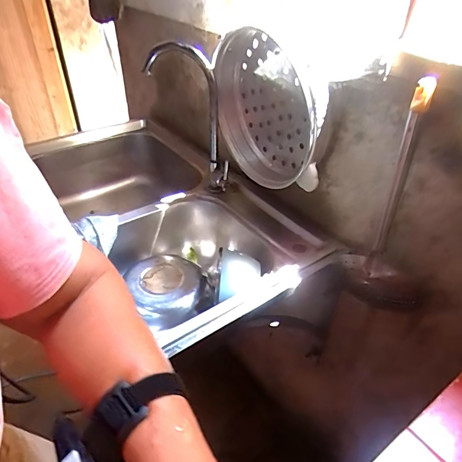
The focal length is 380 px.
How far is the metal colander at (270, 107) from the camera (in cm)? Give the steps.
Edges: (258, 28), (273, 189)
True size: about 30.4 cm
Apparent size = sqrt((273 - 258)^2 + (189 - 28)^2) = 162 px
Depth = focal length * true size / apparent size = 380 * 30.4 / 162 = 71.3 cm
